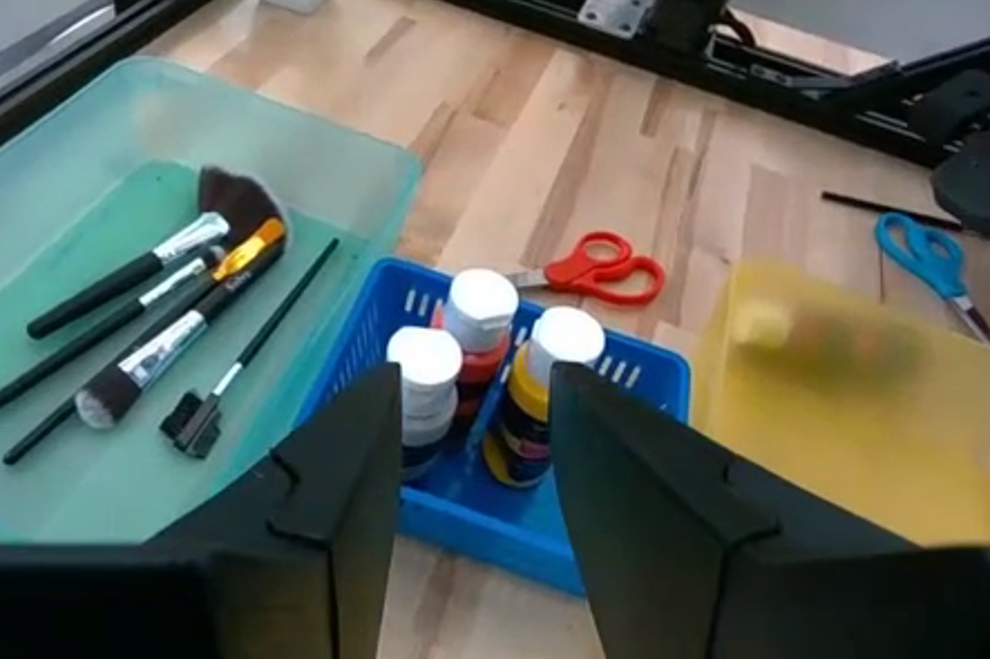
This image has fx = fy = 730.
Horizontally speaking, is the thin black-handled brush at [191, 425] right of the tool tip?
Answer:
Nope.
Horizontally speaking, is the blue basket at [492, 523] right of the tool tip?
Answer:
Yep.
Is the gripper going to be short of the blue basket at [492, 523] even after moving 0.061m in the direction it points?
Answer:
Yep.
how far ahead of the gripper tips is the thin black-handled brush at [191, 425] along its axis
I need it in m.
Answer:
Approximately 0.185m.
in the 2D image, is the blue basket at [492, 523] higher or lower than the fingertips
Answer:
Lower.
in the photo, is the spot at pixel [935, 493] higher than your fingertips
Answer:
Nope.
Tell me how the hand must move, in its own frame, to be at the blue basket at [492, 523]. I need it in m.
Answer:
Right 0.019m; down 0.125m; forward 0.120m.
